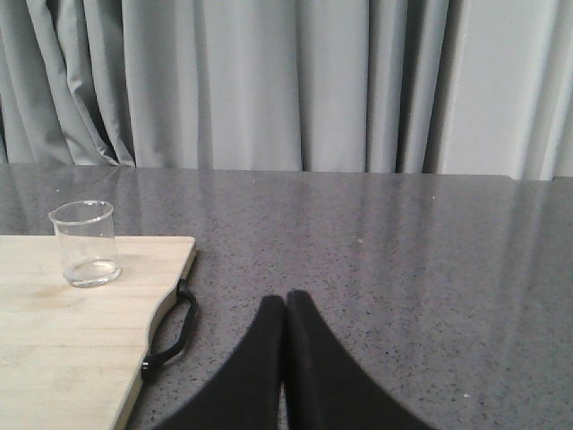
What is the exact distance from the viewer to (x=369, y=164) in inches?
30.38

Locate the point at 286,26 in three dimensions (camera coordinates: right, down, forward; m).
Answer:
(-0.004, -0.283, 0.696)

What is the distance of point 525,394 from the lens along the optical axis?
0.29 meters

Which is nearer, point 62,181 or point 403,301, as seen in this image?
point 403,301

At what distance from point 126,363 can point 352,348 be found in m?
0.16

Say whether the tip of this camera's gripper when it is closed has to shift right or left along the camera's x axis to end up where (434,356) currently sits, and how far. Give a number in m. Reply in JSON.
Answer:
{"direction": "right", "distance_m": 0.106}

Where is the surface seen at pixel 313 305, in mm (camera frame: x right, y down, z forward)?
(6, 24, 104)

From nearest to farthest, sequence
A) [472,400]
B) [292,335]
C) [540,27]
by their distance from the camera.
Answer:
[292,335] < [472,400] < [540,27]

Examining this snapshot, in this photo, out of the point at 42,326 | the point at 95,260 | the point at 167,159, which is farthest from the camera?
the point at 167,159

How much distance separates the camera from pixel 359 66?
2.315 feet

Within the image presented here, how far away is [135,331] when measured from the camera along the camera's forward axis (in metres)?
0.32

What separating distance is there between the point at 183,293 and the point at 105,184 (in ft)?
1.25

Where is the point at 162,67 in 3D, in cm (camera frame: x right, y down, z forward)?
(-21.2, -22.9, 73.3)

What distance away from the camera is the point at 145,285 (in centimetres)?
37.7

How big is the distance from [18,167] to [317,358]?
0.84 metres

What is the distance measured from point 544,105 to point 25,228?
0.76 metres

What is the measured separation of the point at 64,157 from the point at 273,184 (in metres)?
0.39

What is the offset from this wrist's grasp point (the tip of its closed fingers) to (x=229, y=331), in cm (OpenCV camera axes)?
(-4.8, 6.8, 23.2)

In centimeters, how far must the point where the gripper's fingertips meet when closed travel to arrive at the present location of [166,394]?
21.0

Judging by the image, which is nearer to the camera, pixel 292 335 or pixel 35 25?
pixel 292 335

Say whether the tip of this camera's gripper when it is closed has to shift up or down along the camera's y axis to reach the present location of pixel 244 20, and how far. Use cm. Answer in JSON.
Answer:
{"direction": "up", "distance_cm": 32.1}

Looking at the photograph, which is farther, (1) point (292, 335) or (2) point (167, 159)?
(2) point (167, 159)

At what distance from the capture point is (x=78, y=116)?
2.432 feet

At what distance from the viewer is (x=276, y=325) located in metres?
0.09

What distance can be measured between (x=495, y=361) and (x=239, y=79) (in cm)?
57.8

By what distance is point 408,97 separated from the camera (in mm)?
742

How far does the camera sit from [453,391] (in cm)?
29.3
